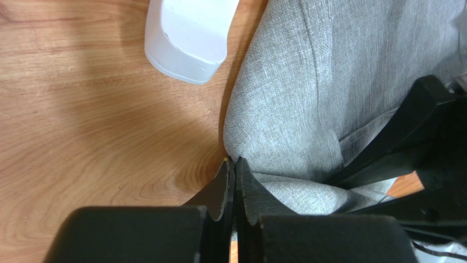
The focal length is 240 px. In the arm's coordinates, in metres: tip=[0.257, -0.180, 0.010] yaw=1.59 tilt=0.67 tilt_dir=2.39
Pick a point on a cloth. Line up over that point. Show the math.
Cloth: at (341, 53)
Where the gripper would land: (232, 160)
Offset right in the image ≈ 0.077 m
Offset up in the image ≈ 0.064 m
Image right, in the arm's axes = (cos(yaw), sin(yaw)) = (cos(1.59), sin(1.59)) = (-0.019, 1.000)
Image up, in the arm's axes = (-sin(yaw), cos(yaw)) = (-1.000, -0.019)
Move = offset right · image right + offset up · image up = 0.077 · (-0.019, 1.000) + 0.064 · (-1.000, -0.019) = (-0.065, 0.076) m
Target = tip + move = (0.257, -0.180) + (-0.065, 0.076) = (0.192, -0.104) m
Length of the move = √((-0.065)² + 0.076²) = 0.100 m
Lined up before the move (within 0.02 m)? 0.100 ≥ 0.02, so no
